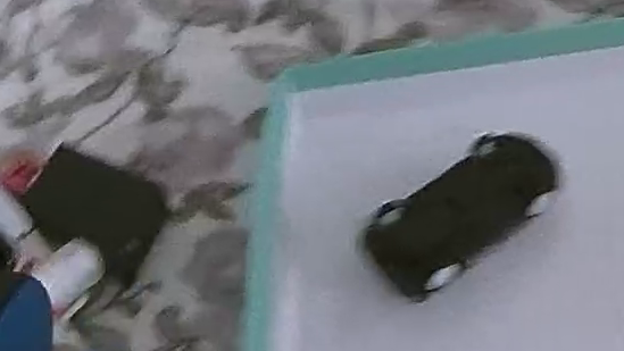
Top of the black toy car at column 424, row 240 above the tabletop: 28 millimetres
